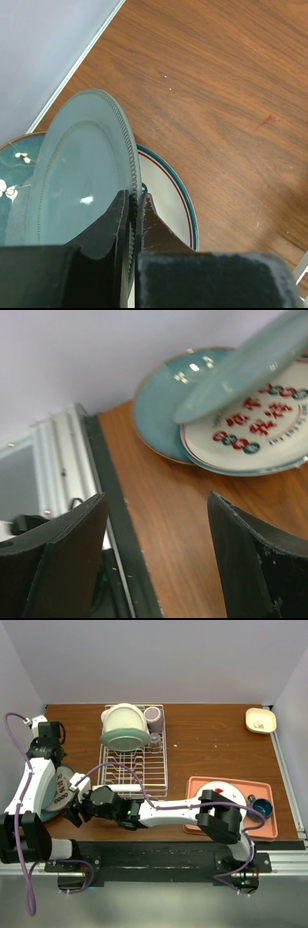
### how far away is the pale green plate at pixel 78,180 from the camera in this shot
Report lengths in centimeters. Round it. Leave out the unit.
20

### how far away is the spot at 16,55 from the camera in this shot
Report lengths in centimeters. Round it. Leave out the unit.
27

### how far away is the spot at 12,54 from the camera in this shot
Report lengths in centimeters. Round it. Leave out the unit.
27

